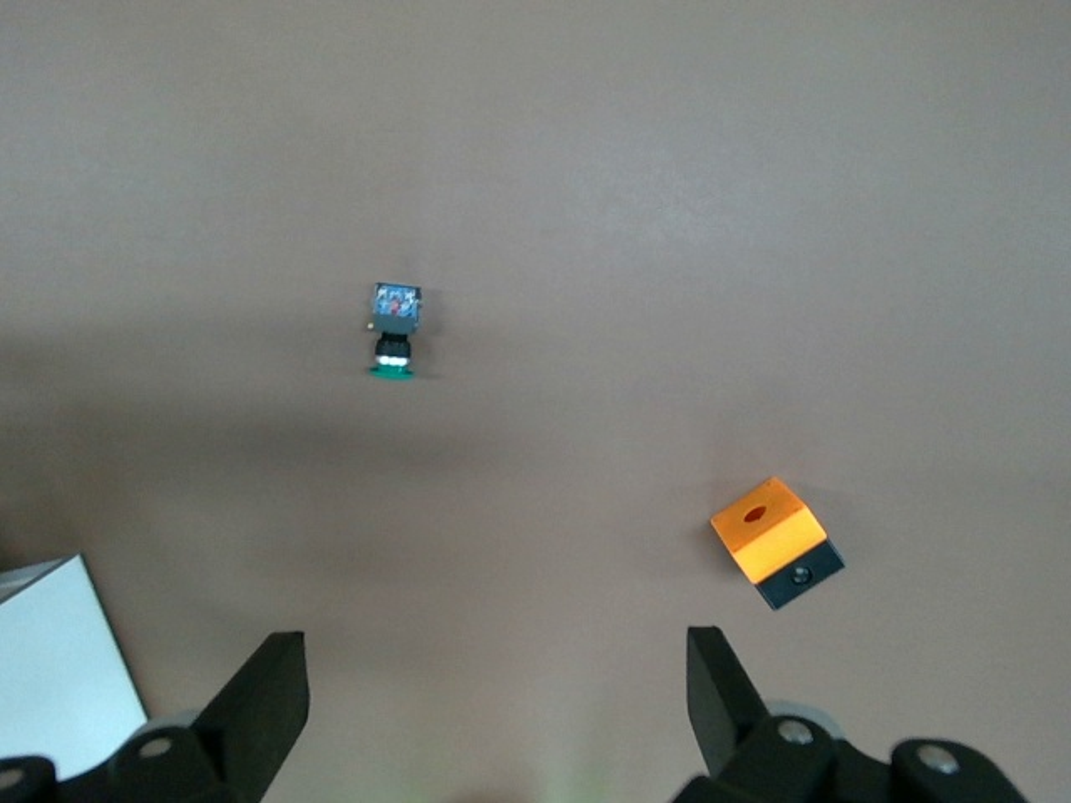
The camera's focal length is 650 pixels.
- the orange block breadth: 3 in
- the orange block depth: 21 in
